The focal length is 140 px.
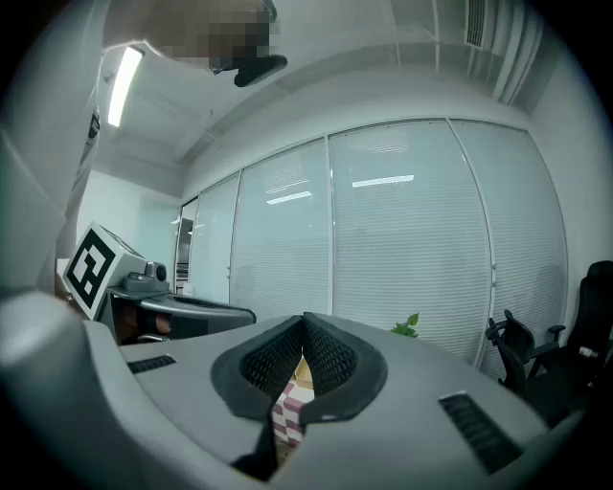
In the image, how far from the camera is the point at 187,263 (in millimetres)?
2106

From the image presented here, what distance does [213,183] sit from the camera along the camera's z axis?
1855 millimetres

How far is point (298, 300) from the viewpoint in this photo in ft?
3.436

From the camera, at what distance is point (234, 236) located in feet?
4.787

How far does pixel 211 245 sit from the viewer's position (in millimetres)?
1633

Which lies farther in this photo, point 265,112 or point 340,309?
point 265,112

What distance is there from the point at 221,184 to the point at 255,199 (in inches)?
32.98

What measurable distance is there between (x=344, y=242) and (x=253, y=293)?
2.989ft

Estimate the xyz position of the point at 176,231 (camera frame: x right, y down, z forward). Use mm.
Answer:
(-2495, -194, 2252)

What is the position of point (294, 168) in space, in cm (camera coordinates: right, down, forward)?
(-10.5, -67.8, 127.1)

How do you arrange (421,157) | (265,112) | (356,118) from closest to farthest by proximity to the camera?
(421,157), (356,118), (265,112)

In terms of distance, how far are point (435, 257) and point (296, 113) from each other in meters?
2.013

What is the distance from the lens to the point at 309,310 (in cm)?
99.6

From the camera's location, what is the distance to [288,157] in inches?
52.45

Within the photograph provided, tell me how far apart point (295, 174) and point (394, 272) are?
1.121 meters

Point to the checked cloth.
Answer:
[285,414]

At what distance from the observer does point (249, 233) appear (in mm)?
1366

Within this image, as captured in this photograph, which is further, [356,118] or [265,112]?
[265,112]
